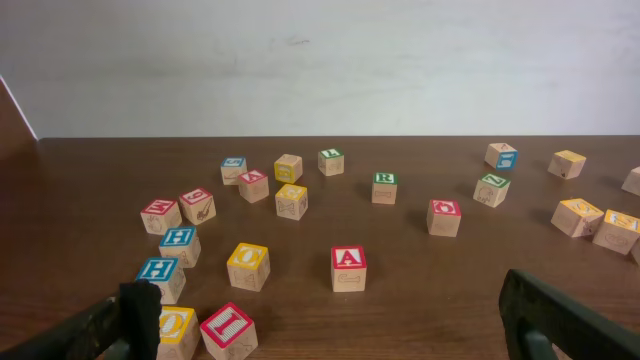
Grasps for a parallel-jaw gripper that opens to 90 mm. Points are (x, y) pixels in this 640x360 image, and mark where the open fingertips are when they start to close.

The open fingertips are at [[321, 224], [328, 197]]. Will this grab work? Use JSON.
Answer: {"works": false, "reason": "misses"}

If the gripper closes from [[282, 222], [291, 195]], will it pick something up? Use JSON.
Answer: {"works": true}

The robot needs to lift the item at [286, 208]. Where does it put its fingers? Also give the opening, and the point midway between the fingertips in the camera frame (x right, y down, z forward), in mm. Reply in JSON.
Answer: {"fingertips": [[274, 204], [312, 212]], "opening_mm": 53, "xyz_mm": [-35, 35, 413]}

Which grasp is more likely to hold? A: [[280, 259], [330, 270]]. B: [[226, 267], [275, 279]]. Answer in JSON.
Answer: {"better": "B", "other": "misses"}

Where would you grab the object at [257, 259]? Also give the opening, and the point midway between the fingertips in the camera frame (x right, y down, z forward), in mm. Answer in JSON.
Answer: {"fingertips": [[226, 269], [274, 280]], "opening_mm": 52, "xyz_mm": [-69, 92, 317]}

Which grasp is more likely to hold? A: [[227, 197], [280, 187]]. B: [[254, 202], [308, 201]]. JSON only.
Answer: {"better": "A", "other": "finger_hits_object"}

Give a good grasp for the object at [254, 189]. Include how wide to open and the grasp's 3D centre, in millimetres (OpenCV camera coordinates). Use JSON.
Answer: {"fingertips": [[237, 198], [270, 184]], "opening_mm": 53, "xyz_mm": [-90, 15, 447]}

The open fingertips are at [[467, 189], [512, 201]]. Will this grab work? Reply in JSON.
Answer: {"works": true}

